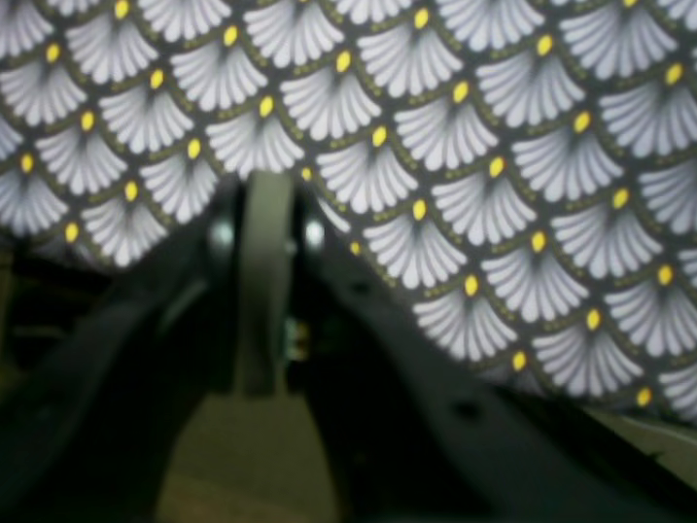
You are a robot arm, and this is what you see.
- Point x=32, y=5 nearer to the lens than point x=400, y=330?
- no
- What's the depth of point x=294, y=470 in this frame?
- roughly 109.0 cm
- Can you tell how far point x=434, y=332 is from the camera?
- roughly 18.4 cm
